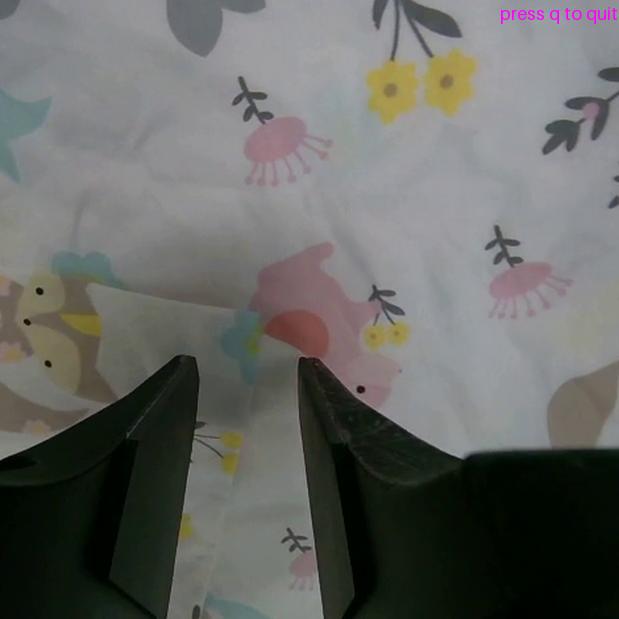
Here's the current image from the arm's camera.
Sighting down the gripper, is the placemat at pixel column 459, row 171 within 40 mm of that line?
no
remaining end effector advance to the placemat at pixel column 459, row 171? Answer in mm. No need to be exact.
about 34 mm
